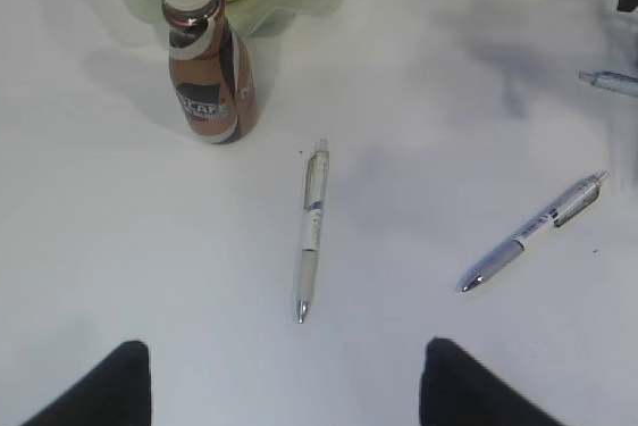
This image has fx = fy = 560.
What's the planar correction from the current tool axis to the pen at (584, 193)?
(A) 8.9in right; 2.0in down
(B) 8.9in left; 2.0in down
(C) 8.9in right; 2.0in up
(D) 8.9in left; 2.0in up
(A)

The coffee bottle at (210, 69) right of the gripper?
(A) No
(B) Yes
(A)

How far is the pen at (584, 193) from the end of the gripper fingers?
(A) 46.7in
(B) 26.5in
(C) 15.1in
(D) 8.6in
(C)

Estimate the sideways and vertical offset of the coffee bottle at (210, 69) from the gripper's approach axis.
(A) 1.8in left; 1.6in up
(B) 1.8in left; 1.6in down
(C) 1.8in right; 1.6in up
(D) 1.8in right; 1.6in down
(A)

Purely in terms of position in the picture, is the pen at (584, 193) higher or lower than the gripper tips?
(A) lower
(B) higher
(B)

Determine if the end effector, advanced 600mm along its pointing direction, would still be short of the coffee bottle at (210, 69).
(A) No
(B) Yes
(A)

